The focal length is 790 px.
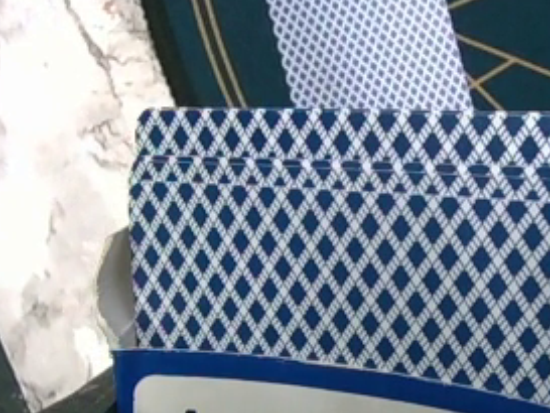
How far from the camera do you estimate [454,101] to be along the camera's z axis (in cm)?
28.2

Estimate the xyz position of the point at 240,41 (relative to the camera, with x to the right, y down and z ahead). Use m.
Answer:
(-0.012, -0.060, 0.297)

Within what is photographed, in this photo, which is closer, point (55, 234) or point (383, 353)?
point (383, 353)

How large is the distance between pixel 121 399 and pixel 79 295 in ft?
0.703

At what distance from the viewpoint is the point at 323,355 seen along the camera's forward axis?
9.8 centimetres

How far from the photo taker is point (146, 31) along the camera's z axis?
30.9cm

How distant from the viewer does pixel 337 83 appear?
0.290 metres

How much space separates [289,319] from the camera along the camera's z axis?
100 mm

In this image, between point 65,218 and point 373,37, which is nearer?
point 373,37

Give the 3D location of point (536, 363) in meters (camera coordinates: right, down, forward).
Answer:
(0.031, 0.018, 0.088)

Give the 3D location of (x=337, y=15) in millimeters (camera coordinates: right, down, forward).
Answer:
(23, -69, 290)

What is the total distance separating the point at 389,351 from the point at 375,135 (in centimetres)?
2.7

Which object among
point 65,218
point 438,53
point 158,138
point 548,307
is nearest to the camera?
point 548,307

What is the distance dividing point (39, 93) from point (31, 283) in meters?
0.072

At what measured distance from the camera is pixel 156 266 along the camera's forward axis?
0.106 m

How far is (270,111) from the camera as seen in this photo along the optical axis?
0.338 feet

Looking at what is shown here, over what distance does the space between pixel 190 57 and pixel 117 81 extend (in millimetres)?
31

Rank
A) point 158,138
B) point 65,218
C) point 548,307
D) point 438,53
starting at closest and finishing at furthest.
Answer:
1. point 548,307
2. point 158,138
3. point 438,53
4. point 65,218

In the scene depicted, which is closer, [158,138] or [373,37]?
[158,138]

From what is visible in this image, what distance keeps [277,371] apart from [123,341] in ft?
0.071

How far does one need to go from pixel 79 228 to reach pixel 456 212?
0.242 metres

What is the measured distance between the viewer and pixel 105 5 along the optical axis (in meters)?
0.313

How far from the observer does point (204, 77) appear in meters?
0.300
